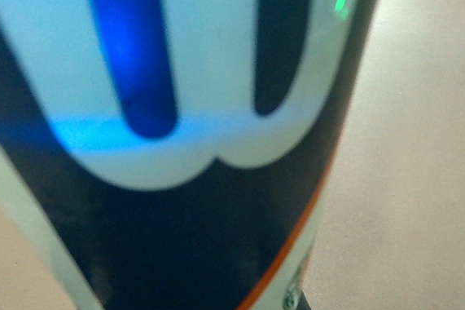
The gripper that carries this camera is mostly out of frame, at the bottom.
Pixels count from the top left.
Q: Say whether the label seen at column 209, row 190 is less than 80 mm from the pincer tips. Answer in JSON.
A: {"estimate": false}
